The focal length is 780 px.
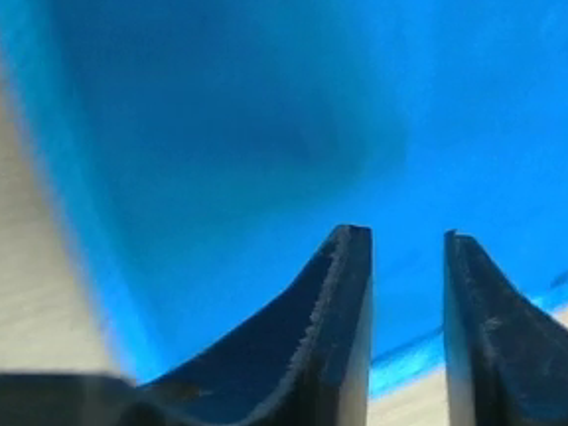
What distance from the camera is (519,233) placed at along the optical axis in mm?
197

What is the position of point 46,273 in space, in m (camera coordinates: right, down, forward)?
(-0.044, 0.011, 0.159)

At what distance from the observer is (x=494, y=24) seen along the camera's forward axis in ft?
0.509

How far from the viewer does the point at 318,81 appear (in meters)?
0.150

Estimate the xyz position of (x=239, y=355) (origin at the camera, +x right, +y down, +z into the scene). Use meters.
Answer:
(-0.005, 0.016, 0.090)

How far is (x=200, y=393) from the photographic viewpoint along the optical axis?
77mm

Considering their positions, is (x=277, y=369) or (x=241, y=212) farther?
(x=241, y=212)

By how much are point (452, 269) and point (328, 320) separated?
30 mm

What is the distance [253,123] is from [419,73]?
3.5 cm

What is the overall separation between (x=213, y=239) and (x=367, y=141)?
1.48 inches

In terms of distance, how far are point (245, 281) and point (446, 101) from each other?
5.8cm

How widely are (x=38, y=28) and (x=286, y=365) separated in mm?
73

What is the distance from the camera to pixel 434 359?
0.687 ft

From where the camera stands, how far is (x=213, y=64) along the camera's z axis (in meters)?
0.141

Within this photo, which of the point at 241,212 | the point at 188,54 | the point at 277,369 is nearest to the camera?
the point at 277,369

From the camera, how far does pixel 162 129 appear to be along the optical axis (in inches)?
5.74

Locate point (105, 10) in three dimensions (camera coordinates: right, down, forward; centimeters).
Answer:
(-2.8, -3.3, 13.0)

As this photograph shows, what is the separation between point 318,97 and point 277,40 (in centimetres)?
1.6

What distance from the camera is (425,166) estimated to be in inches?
6.78

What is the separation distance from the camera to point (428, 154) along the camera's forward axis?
170mm

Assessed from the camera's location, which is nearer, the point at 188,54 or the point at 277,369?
the point at 277,369

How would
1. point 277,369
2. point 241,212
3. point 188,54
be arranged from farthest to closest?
point 241,212
point 188,54
point 277,369

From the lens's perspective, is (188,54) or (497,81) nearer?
(188,54)
